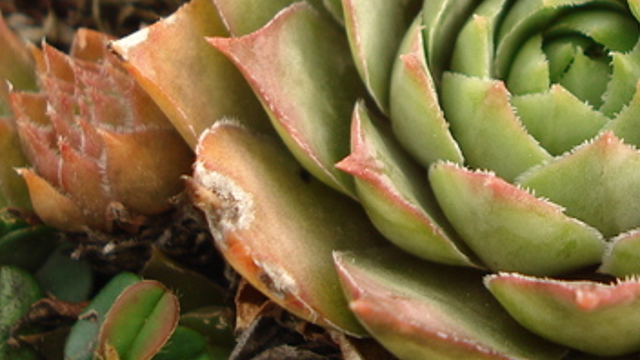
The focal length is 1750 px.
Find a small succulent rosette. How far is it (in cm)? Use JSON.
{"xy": [95, 142], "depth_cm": 15.9}
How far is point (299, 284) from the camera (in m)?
0.14
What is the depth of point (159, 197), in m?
0.16
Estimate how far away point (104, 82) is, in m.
0.16
